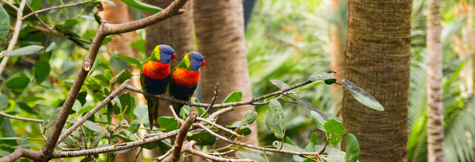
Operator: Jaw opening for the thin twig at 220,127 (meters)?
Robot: 0.008
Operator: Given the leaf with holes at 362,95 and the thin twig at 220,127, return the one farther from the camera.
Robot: leaf with holes
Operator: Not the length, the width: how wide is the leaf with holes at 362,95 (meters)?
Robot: 0.041
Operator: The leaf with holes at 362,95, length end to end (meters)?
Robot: 0.175
